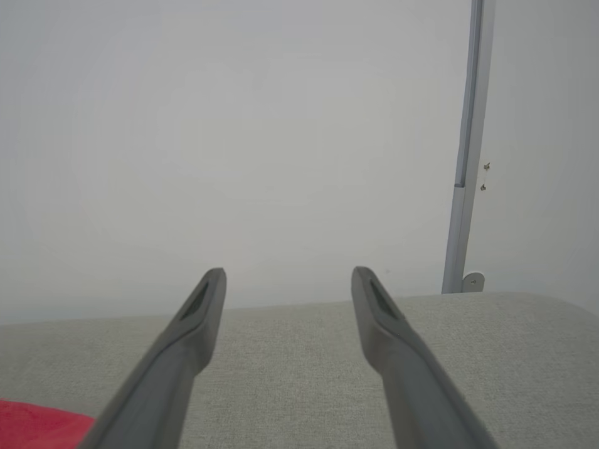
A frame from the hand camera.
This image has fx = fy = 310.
Q1. the depth at the surface at (210, 247)?
A1. 22 inches

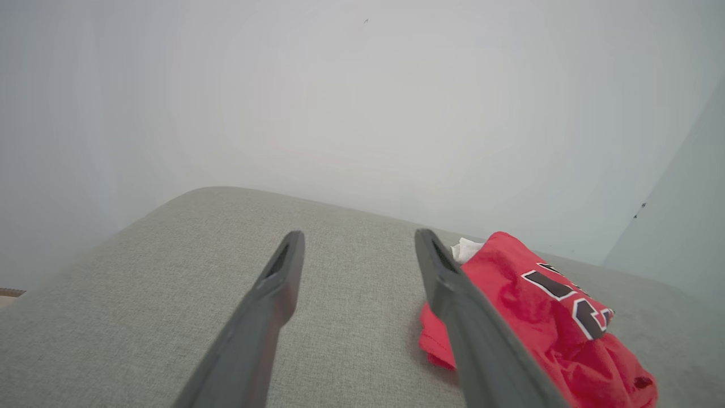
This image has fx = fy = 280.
Q2. the depth at the surface at (221, 293)?
A2. 11 inches

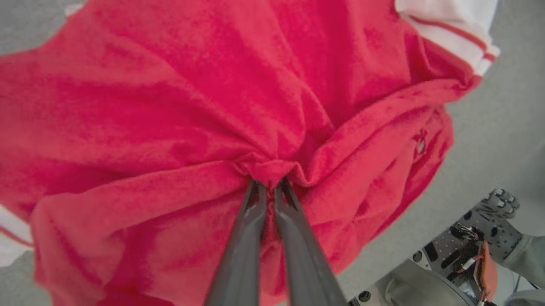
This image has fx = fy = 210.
Q3. the depth at the surface at (230, 62)?
A3. 4 inches

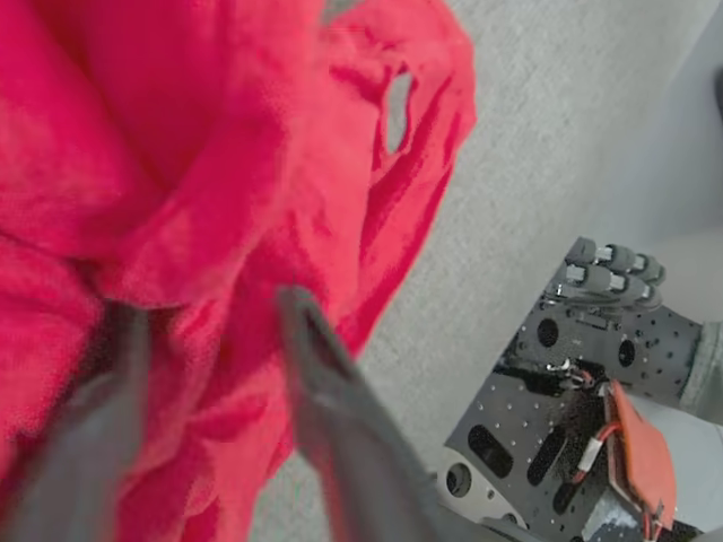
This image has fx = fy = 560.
Q4. the depth at the surface at (613, 239)?
A4. 29 inches

